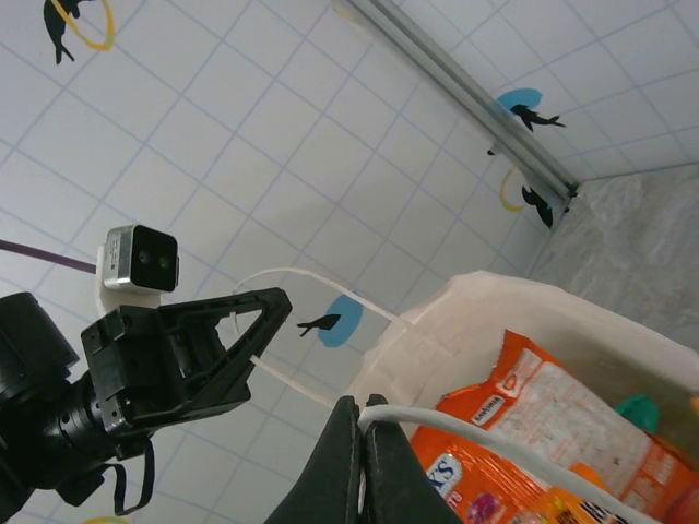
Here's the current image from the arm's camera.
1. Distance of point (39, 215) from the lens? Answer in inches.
18.6 inches
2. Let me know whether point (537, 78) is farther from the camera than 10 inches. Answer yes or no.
Yes
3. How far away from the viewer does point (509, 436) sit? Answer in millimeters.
224 millimeters
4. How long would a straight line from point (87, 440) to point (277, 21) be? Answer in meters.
0.514 meters
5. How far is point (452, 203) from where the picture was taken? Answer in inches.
25.5 inches
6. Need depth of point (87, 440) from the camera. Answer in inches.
10.1 inches
